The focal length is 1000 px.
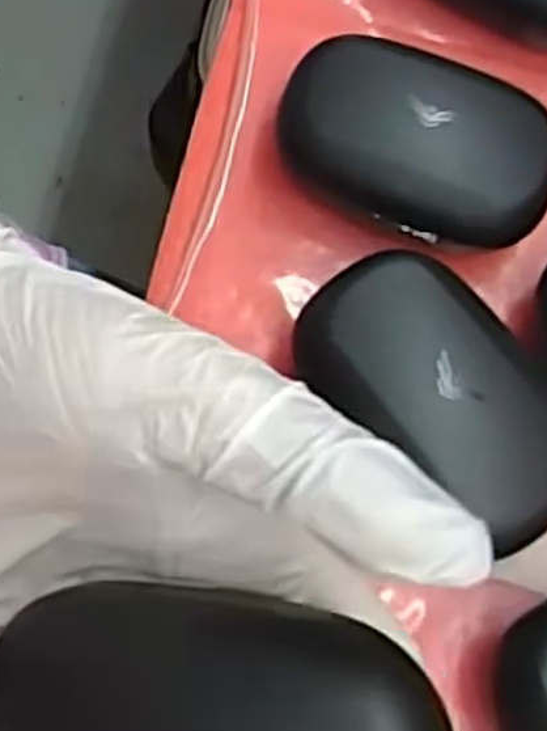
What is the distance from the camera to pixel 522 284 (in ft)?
1.092

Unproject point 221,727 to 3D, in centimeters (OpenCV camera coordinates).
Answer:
(-0.9, 6.0, 18.0)

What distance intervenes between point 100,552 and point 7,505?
0.023m

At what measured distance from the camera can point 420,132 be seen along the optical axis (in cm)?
29.7

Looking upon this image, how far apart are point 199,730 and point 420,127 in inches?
7.31

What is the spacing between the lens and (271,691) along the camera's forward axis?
0.595 feet

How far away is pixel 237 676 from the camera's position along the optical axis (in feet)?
0.599

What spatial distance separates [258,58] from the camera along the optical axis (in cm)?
34.1

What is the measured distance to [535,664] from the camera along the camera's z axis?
26.8cm

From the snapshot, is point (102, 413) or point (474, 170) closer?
point (102, 413)

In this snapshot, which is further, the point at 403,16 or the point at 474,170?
the point at 403,16

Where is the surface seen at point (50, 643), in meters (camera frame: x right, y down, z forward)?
(-0.041, 0.050, 0.189)

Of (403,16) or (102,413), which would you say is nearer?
(102,413)

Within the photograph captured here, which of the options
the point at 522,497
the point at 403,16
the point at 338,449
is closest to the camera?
the point at 338,449

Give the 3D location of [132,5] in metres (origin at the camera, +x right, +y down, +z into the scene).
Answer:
(-0.194, -0.500, 1.321)

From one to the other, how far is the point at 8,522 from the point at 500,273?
0.194 meters

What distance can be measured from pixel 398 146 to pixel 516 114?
1.55 inches

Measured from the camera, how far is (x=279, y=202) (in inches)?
12.99

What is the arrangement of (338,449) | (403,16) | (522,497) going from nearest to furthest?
1. (338,449)
2. (522,497)
3. (403,16)

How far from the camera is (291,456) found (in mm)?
163

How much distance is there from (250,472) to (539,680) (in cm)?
13.3

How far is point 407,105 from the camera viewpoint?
0.297 meters

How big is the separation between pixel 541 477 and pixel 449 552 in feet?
0.435
